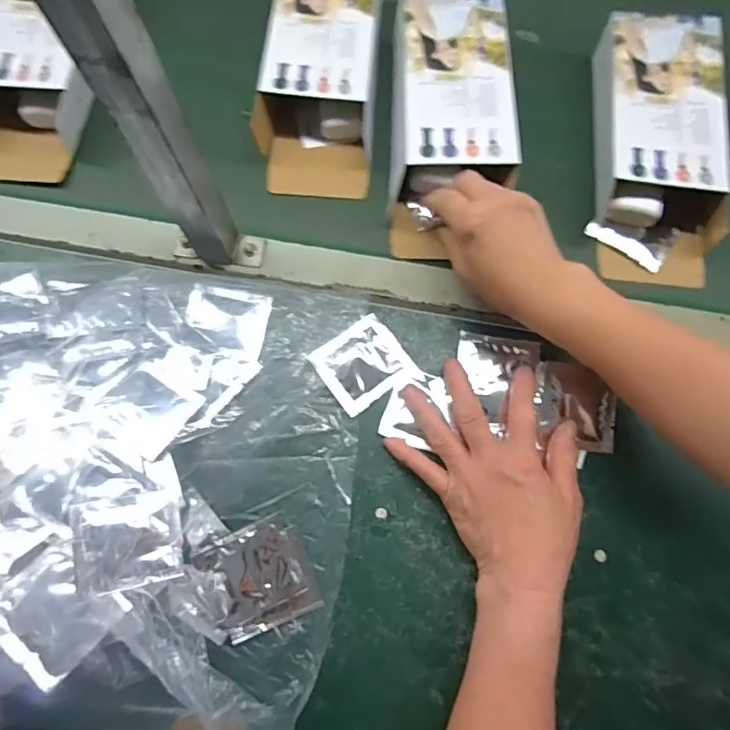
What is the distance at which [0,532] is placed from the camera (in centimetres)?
33.2

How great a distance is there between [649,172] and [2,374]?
1.816 ft

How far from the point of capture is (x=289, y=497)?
1.305 ft

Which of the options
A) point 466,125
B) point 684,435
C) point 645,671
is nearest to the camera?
point 684,435

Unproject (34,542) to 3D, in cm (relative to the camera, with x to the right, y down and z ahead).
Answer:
(-22.1, 11.9, 33.3)

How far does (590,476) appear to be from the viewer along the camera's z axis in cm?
40.6

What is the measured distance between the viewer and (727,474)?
31.7 cm

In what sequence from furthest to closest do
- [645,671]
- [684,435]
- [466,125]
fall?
[466,125]
[645,671]
[684,435]

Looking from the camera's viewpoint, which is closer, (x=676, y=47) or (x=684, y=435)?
(x=684, y=435)

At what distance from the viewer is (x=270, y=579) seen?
376 mm

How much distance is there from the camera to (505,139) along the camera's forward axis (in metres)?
0.434

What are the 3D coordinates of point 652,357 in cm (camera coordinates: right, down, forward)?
(19.2, -0.5, 33.2)

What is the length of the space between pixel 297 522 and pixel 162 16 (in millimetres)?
631

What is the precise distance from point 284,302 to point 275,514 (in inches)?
7.04

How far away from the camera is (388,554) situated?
1.272 feet

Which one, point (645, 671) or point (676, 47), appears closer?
point (645, 671)

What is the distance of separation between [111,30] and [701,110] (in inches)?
18.75

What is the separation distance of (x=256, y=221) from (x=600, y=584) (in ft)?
1.379

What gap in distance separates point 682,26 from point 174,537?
63.2 cm

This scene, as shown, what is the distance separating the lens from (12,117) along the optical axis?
0.500 m

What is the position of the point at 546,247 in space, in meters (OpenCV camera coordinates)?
(0.139, -0.090, 0.380)

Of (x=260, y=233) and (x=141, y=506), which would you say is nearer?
(x=141, y=506)

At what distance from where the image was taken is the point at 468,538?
37.3cm
